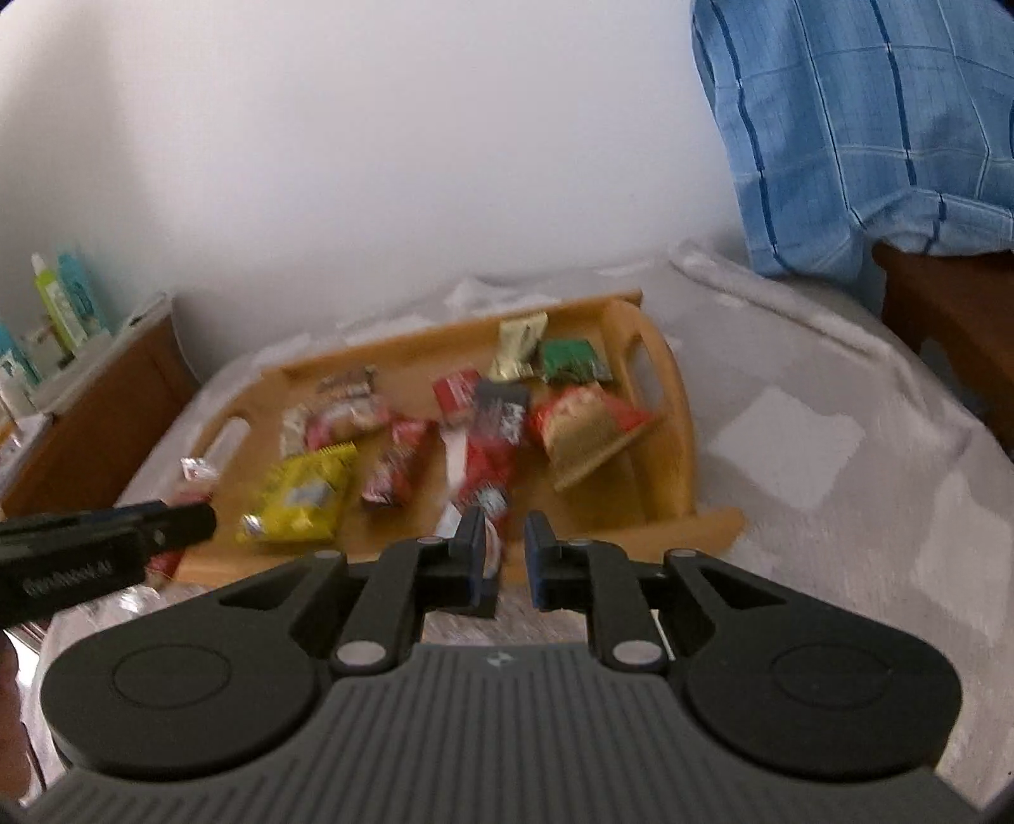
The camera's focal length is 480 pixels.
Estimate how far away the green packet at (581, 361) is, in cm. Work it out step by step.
True span ≈ 4.3 cm
Endpoints: (542, 361), (603, 361)
Span in the image = 603 - 542 = 61 px
Depth = focal length · true span / span in the image = 480 · 4.3 / 61 = 33.8 cm
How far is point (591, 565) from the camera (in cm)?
8.6
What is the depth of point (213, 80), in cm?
43.0
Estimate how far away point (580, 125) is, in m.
0.477
